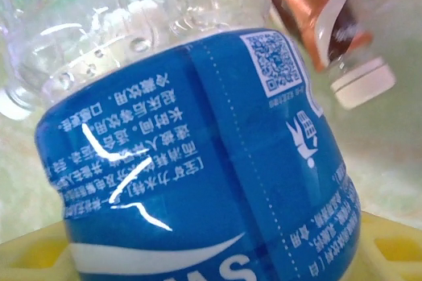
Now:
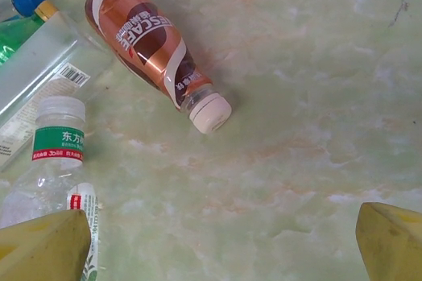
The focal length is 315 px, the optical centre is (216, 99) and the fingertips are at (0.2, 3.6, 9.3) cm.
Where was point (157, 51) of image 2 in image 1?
out of view
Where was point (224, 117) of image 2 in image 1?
[376, 95]
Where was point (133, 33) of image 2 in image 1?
out of view
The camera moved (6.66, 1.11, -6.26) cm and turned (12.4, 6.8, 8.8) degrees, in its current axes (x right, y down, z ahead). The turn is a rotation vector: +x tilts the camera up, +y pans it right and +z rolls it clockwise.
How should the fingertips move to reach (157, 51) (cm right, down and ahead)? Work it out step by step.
Same point in image 1: out of view, so can't triangulate
Depth ≈ 25.3 cm
Right of the camera = (x − centre x) × depth ÷ focal length = (157 − 216) × 25.3 ÷ 315 = -4.7 cm
Down from the camera = (y − centre y) × depth ÷ focal length = (51 − 99) × 25.3 ÷ 315 = -3.9 cm
From the fingertips = (right, down, depth) − fingertips = (-4.7, -3.9, 25.3) − (0.2, 3.6, 9.3) = (-4.9, -7.5, 16.0) cm
Between the fingers? no
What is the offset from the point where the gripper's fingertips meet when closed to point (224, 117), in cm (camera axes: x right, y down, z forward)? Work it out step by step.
Same point in image 1: (376, 95)
Lens distortion: small
Corrected for the turn = (376, 95) rotated by (-12.4, -6.8, -8.8) degrees = (336, 141)
Shift in x = 336 − 224 = 112 px
Pixels from centre = 336 − 216 = 120 px
Depth = (focal length × move right − pixels from centre × move ahead) ÷ shift = (315 × 6.66 − 120 × (-6.26)) ÷ 112 = (2097.9 − (-751.2)) ÷ 112 = 2849.1 ÷ 112 = 25.4 cm
Right of the camera = (x − centre x) × depth ÷ focal length = (224 − 216) × 25.4 ÷ 315 = 0.6 cm
Down from the camera = (y − centre y) × depth ÷ focal length = (117 − 99) × 25.4 ÷ 315 = 1.5 cm
From the fingertips = (right, down, depth) − fingertips = (0.6, 1.5, 25.4) − (0.2, 3.6, 9.3) = (0.4, -2.1, 16.1) cm
Between the fingers? no
